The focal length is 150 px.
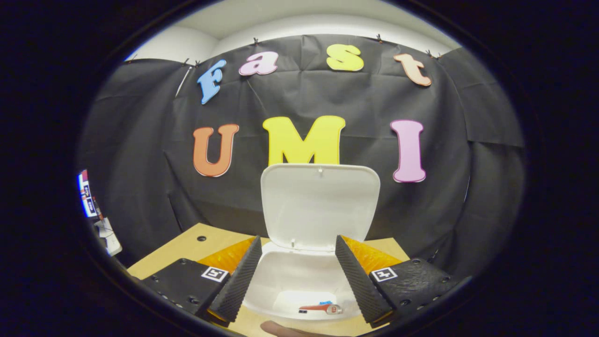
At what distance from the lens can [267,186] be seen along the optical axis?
0.240 metres

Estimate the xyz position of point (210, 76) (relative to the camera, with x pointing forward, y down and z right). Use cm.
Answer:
(62.2, -71.8, -58.9)

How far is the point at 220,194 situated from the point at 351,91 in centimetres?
84.4

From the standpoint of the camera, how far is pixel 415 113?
18.22 inches

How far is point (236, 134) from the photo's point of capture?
25.61 inches

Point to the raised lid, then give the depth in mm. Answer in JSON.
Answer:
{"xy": [320, 206], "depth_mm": 238}

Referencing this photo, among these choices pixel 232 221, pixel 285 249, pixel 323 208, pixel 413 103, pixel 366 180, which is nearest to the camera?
pixel 366 180

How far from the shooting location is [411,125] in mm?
479

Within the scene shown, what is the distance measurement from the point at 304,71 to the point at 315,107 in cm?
24.0

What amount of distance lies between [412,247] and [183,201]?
1.436 m

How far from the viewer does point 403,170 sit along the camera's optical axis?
0.512 metres

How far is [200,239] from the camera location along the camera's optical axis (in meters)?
0.578

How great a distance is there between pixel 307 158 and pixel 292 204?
0.390 metres

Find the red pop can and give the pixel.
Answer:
(323, 308)

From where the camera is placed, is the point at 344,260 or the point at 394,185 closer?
the point at 344,260

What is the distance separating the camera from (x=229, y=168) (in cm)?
66.5

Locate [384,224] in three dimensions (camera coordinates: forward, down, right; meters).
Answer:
(0.594, 0.279, 0.399)

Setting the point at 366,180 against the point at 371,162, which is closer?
the point at 366,180

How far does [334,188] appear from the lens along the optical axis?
0.224m
